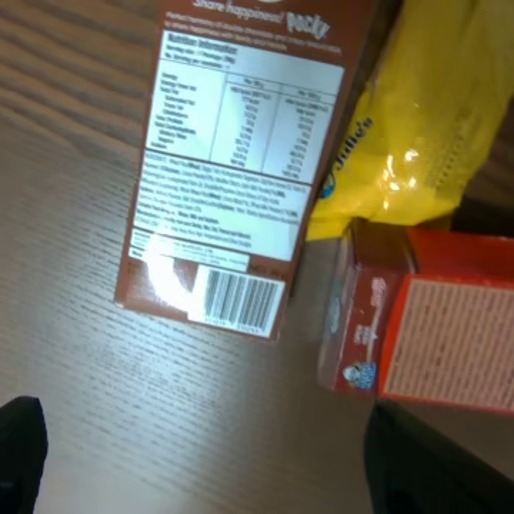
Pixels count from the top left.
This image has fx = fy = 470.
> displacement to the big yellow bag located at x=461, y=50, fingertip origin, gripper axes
Right 9.0 centimeters, up 6.7 centimeters and forward 10.1 centimeters
